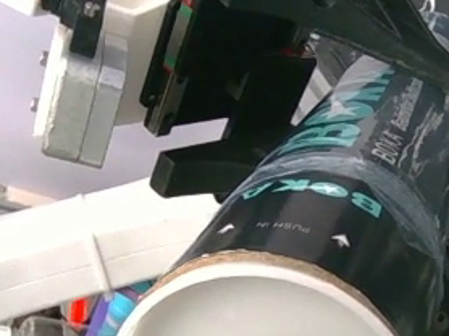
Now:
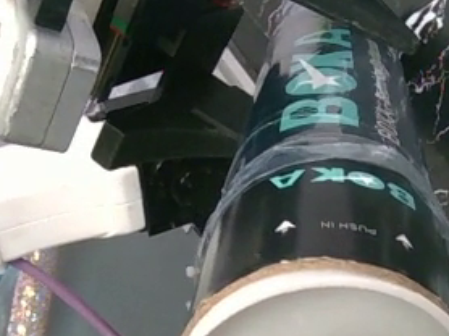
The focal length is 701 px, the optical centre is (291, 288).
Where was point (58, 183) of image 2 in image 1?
[160, 218]
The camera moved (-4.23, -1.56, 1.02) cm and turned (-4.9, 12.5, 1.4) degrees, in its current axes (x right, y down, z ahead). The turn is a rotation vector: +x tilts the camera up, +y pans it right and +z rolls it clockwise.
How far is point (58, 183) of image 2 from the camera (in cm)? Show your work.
Same point in image 1: (160, 218)
Lens distortion: small
With the camera's turn undone = (160, 218) rotated by (4.9, -12.5, -1.4) degrees = (-13, 155)
Shift in x = -13 - 58 = -71 px
Pixels from centre = -13 - 291 = -304 px
Depth = (focal length × move right - pixels from centre × move ahead) / shift = (701 × (-4.23) - (-304) × 1.02) / (-71) = (-2965.23 - (-310.08)) / (-71) = -2655.15 / (-71) = 37.4 cm
